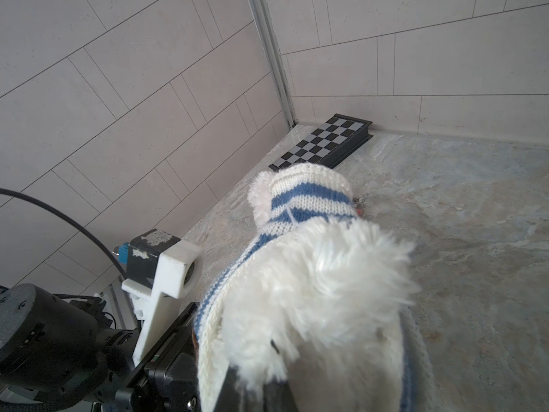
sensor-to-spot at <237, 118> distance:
0.74 m
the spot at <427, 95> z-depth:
0.56 m
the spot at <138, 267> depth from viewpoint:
0.15 m
